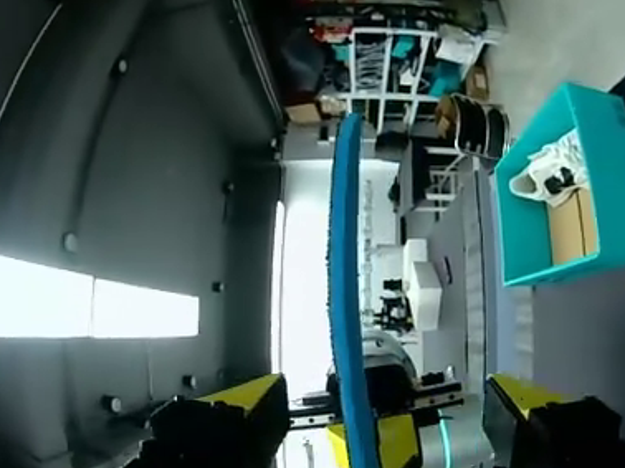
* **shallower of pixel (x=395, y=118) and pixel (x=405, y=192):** Pixel (x=405, y=192).
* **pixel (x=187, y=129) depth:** 4.0 m.
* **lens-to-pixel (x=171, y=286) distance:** 3.8 m.
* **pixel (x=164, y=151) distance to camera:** 3.5 m.
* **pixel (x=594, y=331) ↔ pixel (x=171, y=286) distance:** 4.0 m.
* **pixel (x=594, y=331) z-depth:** 0.5 m.
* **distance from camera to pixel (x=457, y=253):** 1.6 m.
